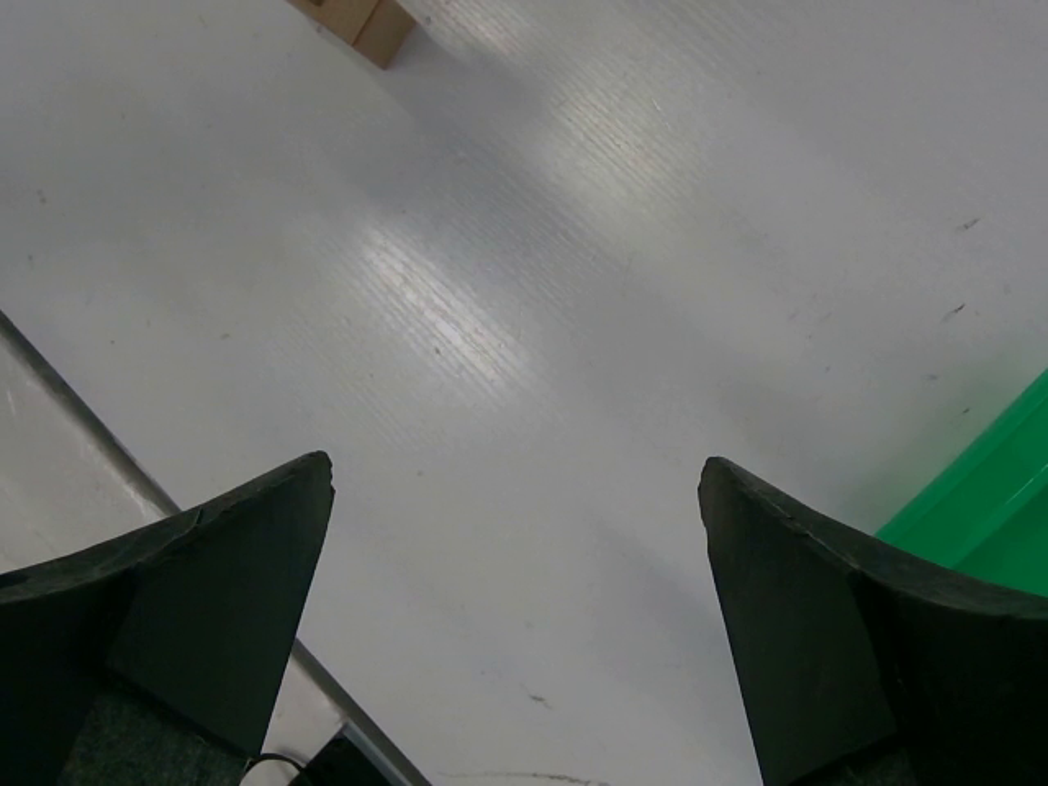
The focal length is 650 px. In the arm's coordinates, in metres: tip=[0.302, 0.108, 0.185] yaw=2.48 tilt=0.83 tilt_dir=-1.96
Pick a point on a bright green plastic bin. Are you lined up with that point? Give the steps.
Bright green plastic bin: pixel (976, 523)
Spot straight below the gripper: (630, 397)
Offset right in the image ≈ 0.139 m
Offset up in the image ≈ -0.040 m
Image right, in the arm's axes = (cos(yaw), sin(yaw)) = (cos(2.48), sin(2.48)) = (-0.789, 0.614)
Image up, in the arm's axes = (-sin(yaw), cos(yaw)) = (-0.614, -0.789)
Move = offset right × image right + offset up × image up = 0.139 × (-0.789, 0.614) + (-0.040) × (-0.614, -0.789) = (-0.085, 0.117) m
Goal = tip + move = (0.302, 0.108) + (-0.085, 0.117) = (0.217, 0.225) m
Length of the move = √((-0.085)² + 0.117²) = 0.145 m
Lined up (within 0.02 m)? 0.145 ≥ 0.02, so no
